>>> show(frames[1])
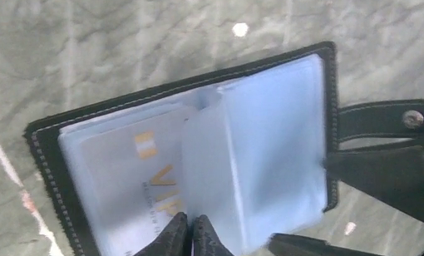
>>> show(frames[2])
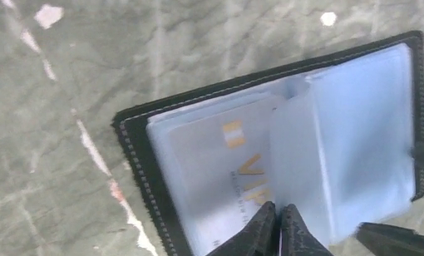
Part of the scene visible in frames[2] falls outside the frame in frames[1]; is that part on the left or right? left
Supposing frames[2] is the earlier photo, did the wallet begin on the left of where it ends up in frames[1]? no
